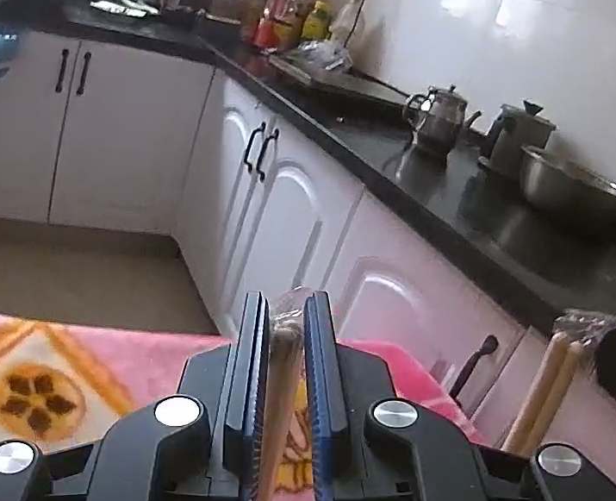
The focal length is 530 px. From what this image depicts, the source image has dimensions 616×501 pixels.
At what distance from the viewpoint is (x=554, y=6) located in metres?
1.126

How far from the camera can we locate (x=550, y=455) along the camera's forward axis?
0.070 m

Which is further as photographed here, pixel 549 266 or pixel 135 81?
pixel 135 81

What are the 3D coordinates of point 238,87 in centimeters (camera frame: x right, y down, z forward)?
(-18.5, -43.2, 136.1)

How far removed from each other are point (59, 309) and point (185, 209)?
51.9 centimetres

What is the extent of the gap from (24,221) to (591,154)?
1574mm

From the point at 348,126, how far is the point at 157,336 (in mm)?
628

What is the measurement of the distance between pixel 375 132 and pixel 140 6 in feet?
3.488

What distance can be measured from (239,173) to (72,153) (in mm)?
533

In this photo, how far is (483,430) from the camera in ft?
2.088

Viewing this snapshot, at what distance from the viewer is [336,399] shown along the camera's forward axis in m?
0.085

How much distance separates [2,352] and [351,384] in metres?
0.471

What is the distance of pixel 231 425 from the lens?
7.9cm

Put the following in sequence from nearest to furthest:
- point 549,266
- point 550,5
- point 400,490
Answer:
1. point 400,490
2. point 549,266
3. point 550,5

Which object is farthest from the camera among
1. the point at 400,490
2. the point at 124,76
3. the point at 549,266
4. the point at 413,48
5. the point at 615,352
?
the point at 413,48

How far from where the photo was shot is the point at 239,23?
1.736 meters

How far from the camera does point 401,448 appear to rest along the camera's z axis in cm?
7.6

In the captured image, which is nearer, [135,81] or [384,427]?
[384,427]

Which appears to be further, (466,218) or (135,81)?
(135,81)

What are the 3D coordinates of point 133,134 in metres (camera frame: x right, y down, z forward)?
(-0.513, -0.334, 1.482)

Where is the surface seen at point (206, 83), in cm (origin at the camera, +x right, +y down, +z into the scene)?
(-30.0, -49.0, 149.3)

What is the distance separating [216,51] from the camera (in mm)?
1443

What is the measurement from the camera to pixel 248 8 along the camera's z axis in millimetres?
1819
